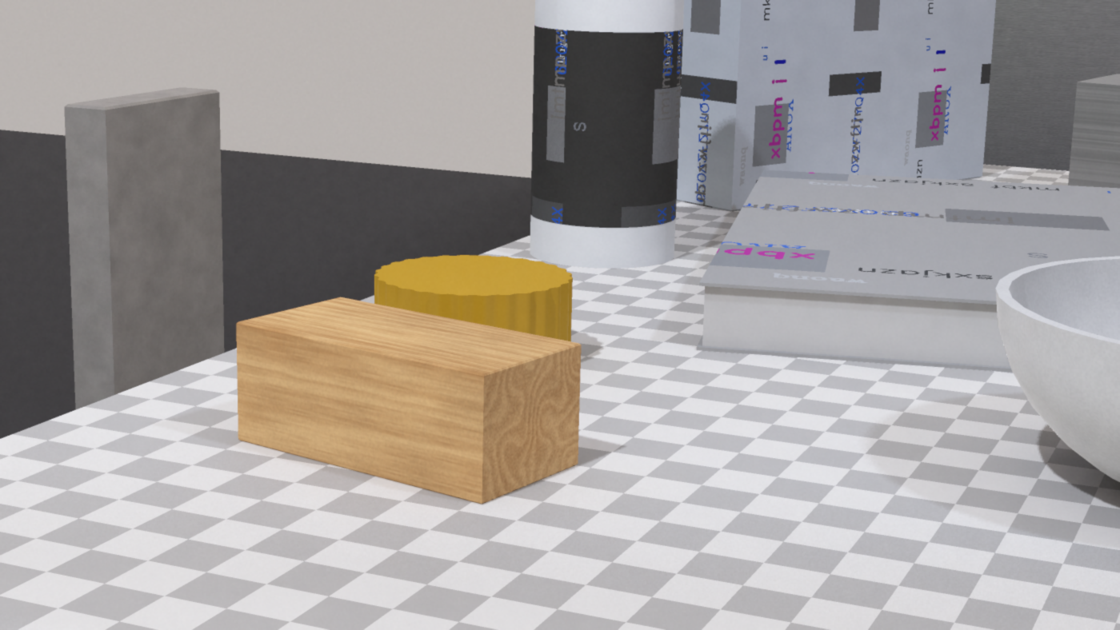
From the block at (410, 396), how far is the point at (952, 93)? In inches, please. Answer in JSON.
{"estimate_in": 20.9}

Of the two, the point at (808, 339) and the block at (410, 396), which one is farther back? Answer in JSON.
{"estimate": "point at (808, 339)"}

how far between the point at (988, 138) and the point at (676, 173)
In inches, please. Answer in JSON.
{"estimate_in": 59.7}

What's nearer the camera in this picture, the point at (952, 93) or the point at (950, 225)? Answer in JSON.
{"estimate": "point at (950, 225)"}

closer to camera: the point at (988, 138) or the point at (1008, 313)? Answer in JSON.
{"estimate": "point at (1008, 313)"}

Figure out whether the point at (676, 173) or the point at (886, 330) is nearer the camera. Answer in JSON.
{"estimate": "point at (886, 330)"}

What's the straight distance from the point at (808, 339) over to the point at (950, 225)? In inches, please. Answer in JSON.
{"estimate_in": 5.1}

